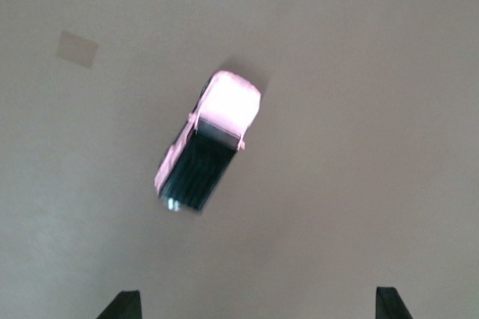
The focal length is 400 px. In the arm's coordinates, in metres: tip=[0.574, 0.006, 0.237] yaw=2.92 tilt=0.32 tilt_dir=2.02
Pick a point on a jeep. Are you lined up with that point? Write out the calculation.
Jeep: pixel (208, 152)
Where the gripper would land: (228, 146)
Offset right in the image ≈ -0.018 m
Offset up in the image ≈ -0.004 m
Image right, in the arm's axes = (cos(yaw), sin(yaw)) = (cos(2.92), sin(2.92)) = (-0.976, 0.220)
Image up, in the arm's axes = (-sin(yaw), cos(yaw)) = (-0.220, -0.976)
Move = offset right × image right + offset up × image up = -0.018 × (-0.976, 0.220) + (-0.004) × (-0.220, -0.976) = (0.018, 0.000) m
Target = tip + move = (0.574, 0.006) + (0.018, 0.000) = (0.592, 0.006) m
Distance to move = √(0.018² + 0.000²) = 0.018 m
Lined up (within 0.02 m)? 0.018 < 0.02, so yes
